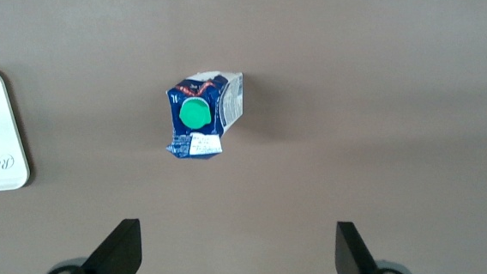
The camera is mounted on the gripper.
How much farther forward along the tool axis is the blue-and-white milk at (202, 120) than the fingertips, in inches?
7.6
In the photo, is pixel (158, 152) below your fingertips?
no
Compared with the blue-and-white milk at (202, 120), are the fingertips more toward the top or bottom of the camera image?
bottom
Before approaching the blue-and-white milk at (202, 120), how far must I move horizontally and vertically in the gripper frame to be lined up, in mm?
52 to the left / 25 up
